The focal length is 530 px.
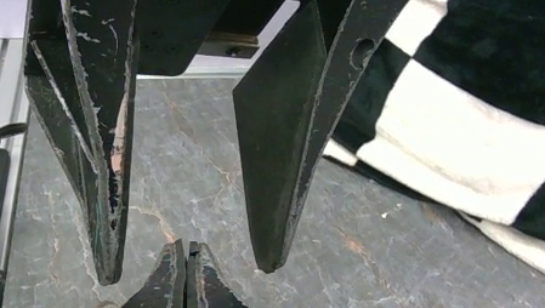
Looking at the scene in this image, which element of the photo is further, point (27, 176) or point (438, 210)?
point (438, 210)

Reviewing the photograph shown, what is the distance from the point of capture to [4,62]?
633 mm

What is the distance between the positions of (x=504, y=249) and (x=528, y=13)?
8.99 inches

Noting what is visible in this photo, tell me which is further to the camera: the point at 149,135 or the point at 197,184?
the point at 149,135

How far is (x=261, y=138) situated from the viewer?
0.630ft

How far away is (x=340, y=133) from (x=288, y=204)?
1.433ft

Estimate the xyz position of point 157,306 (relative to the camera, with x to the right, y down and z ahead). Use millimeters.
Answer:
(-21, 28, 92)

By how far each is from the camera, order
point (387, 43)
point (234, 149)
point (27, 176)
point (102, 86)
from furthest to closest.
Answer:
point (234, 149), point (387, 43), point (27, 176), point (102, 86)

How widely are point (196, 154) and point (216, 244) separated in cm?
12.0

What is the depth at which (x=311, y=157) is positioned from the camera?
170 mm

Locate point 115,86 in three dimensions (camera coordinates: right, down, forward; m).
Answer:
(-0.040, -0.017, 0.132)

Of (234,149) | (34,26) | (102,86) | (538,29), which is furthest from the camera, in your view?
(234,149)

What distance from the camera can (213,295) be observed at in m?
0.100

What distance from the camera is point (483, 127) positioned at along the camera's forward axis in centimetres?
51.4

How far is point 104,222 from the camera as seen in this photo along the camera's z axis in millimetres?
146

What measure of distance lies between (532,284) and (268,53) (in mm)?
455

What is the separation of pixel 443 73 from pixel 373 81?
7.3 cm

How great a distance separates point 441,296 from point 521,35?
0.780 ft

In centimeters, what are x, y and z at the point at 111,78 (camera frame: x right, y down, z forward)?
(-4.1, -1.9, 13.1)

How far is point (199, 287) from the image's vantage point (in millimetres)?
104

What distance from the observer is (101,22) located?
12.3 cm

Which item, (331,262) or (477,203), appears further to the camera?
(477,203)

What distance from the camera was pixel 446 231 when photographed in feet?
1.852
